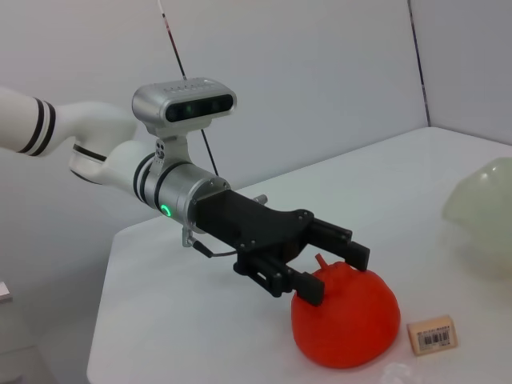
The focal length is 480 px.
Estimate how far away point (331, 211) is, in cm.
64.8
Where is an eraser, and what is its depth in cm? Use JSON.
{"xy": [433, 335], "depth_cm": 35.0}
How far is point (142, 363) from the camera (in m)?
0.444
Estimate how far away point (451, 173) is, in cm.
66.2
